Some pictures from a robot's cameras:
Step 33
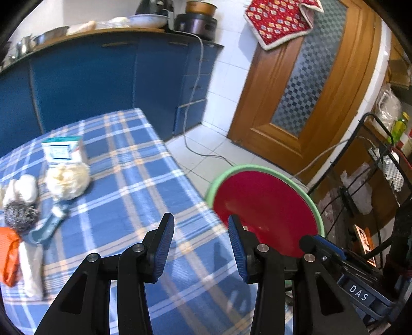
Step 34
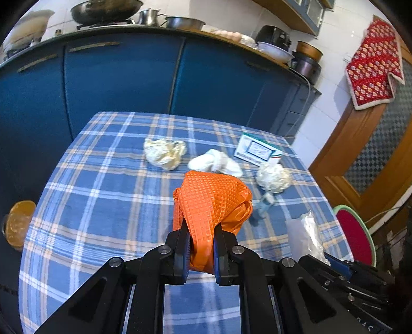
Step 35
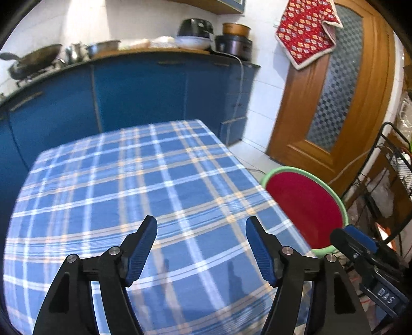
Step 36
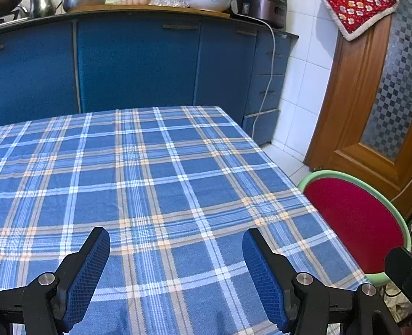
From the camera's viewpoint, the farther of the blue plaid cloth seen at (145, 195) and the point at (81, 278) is the blue plaid cloth seen at (145, 195).
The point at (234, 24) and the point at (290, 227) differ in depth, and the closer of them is the point at (290, 227).
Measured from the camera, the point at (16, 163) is 29.8 centimeters away.
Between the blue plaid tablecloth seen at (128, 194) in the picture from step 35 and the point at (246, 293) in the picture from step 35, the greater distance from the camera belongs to the blue plaid tablecloth seen at (128, 194) in the picture from step 35.
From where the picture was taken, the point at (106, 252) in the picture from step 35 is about 6.3 centimeters away.
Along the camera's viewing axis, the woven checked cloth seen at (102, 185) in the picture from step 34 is 19.8 centimeters out.
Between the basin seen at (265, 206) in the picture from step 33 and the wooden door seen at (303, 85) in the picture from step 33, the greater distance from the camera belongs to the wooden door.
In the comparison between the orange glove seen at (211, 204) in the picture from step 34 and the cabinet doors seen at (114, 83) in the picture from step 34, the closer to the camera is the orange glove.
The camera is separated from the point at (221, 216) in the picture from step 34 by 10.4 centimeters.
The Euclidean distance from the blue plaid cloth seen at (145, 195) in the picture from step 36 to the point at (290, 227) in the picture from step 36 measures 18.4 centimeters.
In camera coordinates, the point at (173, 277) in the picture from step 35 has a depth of 15.3 centimeters.
